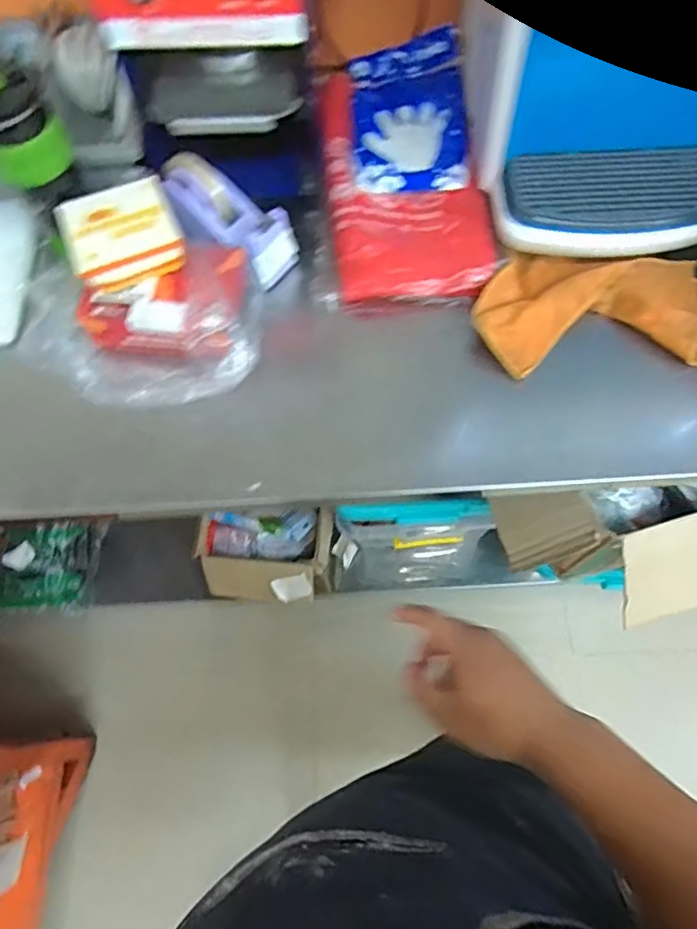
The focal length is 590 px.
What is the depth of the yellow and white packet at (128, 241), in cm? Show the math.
Edges: (66, 256), (177, 219)
Real span ~ 12.9 cm
Span in the image = sqrt((177 - 66)**2 + (256 - 219)**2) = 117 px
Distance = focal length * real span / span in the image = 590 * 12.9 / 117 = 65.1 cm
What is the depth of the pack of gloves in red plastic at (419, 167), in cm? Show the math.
Edges: (381, 50), (428, 302)
Real span ~ 32.5 cm
Span in the image = sqrt((428 - 381)**2 + (302 - 50)**2) = 256 px
Distance = focal length * real span / span in the image = 590 * 32.5 / 256 = 74.9 cm
